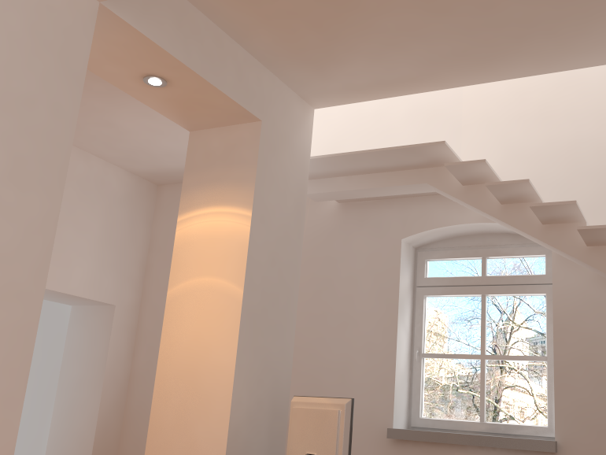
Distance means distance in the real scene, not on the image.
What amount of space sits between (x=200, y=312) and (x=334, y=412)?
3.88ft

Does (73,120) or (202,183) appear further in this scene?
(202,183)

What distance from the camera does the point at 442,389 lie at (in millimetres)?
7788

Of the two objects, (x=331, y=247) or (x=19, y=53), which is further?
(x=331, y=247)

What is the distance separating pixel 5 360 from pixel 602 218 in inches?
172

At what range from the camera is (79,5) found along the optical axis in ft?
11.4

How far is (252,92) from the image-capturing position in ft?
15.6

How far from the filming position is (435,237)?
629cm

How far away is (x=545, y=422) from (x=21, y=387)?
5.69m

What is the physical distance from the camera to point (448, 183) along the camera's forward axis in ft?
17.7

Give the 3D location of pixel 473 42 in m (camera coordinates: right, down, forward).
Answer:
(1.08, -1.17, 4.36)

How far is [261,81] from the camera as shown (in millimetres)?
4878

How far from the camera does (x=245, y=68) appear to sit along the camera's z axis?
4.71 meters

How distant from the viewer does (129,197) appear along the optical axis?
24.5 ft

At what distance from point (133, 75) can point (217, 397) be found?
2067mm

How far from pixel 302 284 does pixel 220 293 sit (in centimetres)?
203

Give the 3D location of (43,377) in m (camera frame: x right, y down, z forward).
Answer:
(-2.87, 1.66, 7.92)

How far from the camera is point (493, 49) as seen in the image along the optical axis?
4417 millimetres

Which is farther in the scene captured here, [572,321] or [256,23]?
[572,321]

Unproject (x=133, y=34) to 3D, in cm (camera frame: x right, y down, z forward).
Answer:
(-93, -106, 386)

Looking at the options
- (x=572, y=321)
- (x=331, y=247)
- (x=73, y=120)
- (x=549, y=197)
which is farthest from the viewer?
(x=331, y=247)

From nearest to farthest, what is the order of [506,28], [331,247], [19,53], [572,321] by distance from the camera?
[19,53] < [506,28] < [572,321] < [331,247]

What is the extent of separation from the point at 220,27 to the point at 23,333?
2.32 meters
